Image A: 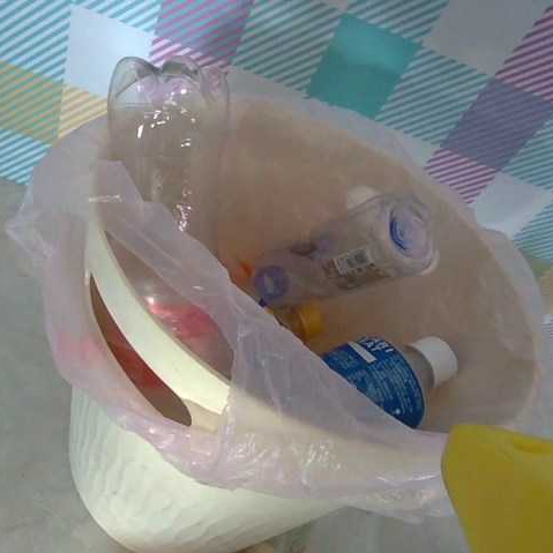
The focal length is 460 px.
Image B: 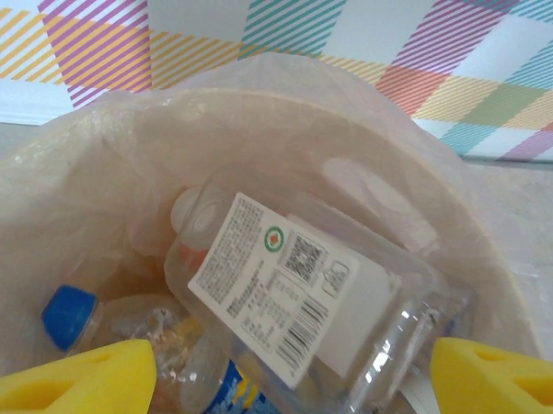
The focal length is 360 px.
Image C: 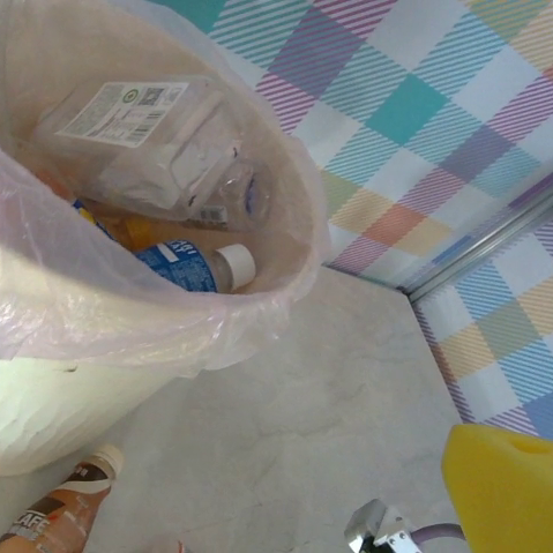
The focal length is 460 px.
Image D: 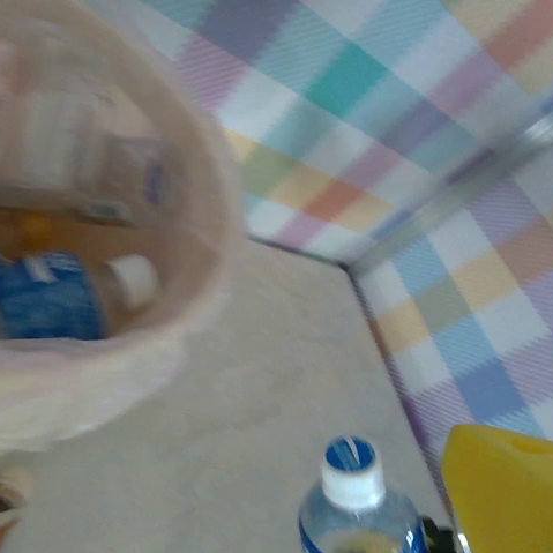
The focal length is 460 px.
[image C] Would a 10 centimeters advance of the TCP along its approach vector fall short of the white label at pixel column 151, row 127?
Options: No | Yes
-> Yes
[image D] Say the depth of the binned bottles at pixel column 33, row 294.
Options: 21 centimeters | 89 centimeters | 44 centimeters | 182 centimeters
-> 21 centimeters
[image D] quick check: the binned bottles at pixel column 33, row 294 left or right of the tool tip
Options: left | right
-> left
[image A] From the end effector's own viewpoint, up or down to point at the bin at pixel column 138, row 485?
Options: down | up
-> down
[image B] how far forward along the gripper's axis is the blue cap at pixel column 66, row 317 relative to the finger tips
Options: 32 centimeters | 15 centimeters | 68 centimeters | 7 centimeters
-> 7 centimeters
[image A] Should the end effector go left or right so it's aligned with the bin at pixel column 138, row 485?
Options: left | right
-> left
